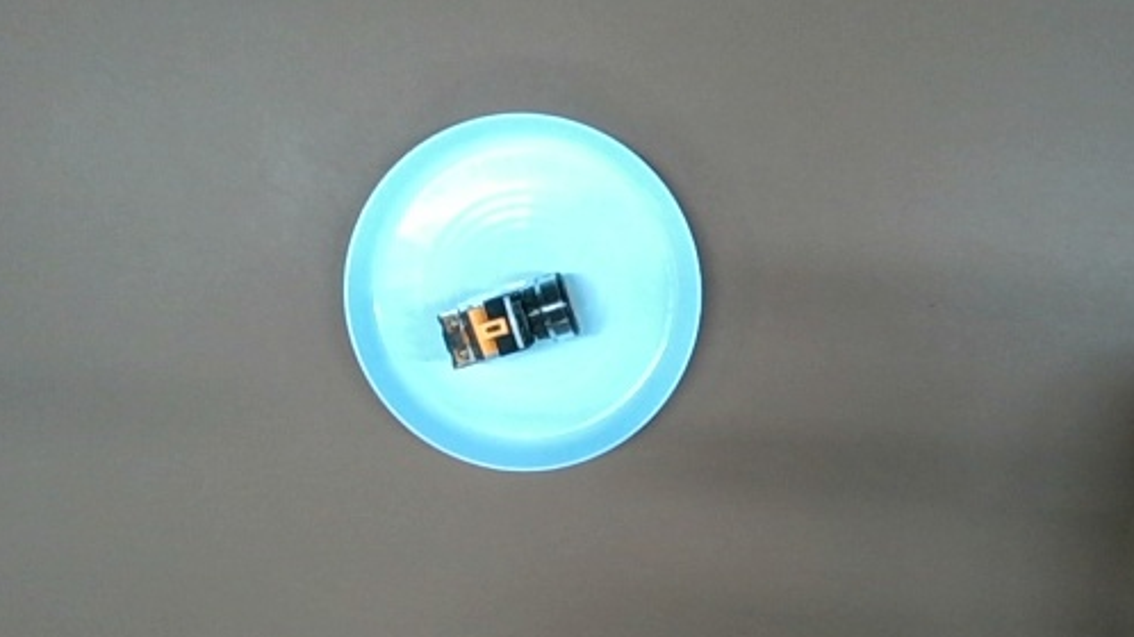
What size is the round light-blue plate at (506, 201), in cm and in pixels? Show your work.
True size ≈ 18.5 cm
Edges: (344, 292), (700, 292)
Size in the image = 700 - 344 = 356 px
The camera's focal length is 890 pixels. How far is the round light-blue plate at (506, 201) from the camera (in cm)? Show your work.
Depth = focal length · true size / size in the image = 890 · 18.5 / 356 = 46.2 cm
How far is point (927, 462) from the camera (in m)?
0.489
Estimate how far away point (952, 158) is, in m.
0.463
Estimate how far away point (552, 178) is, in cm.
46.0
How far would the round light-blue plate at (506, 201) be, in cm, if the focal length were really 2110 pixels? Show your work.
Depth = focal length · true size / size in the image = 2110 · 18.5 / 356 = 109.6 cm
